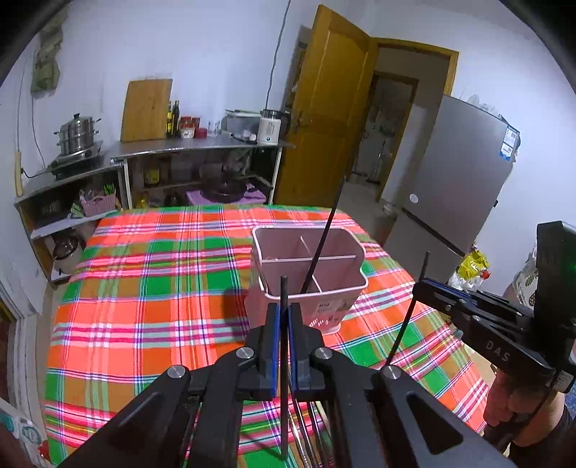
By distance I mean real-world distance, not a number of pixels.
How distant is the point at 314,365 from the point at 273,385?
0.69 inches

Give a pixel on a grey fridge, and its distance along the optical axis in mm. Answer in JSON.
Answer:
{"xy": [457, 180], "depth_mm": 857}

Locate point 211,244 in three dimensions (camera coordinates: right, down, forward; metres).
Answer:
(-0.153, -0.016, 0.439)

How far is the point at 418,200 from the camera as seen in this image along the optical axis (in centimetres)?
108.8

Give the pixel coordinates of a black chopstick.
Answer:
(283, 360)

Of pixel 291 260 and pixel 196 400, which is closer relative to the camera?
pixel 196 400

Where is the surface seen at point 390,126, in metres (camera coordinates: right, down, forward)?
(1.798, -2.159, 3.044)

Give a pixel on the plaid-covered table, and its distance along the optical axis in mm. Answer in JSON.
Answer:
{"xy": [144, 288], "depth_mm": 315}

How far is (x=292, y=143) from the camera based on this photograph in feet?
5.039

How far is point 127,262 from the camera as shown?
0.346 metres

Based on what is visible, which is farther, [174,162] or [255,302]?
[174,162]

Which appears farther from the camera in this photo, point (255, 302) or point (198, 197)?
point (198, 197)

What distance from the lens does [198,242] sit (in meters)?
0.440

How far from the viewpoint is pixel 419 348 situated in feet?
1.081

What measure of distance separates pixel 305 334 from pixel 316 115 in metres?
1.795

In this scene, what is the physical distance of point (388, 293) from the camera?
16.99 inches

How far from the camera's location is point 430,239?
1.071 m

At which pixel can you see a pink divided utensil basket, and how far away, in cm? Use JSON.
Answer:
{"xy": [306, 274], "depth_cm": 29.3}

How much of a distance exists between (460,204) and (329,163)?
4.262 feet

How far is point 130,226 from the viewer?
1.468ft

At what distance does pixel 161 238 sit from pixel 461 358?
69.5 cm

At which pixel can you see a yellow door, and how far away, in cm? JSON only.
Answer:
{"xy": [324, 126], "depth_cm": 160.6}
